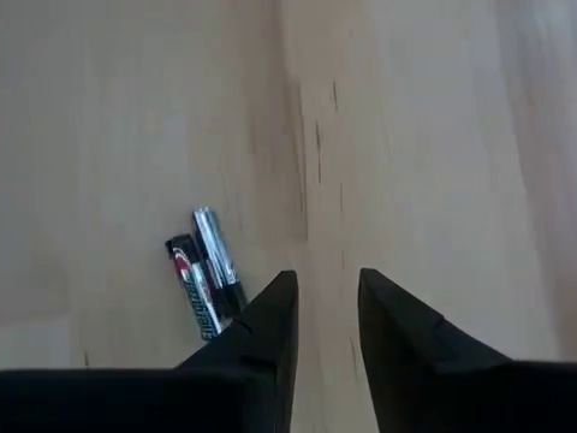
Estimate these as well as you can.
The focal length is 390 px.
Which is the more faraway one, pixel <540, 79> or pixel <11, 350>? pixel <540, 79>
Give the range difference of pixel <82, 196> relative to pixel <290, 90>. approx. -2.5 cm
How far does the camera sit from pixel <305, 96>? approx. 17.4 cm
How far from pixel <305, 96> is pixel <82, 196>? approx. 10.2 cm
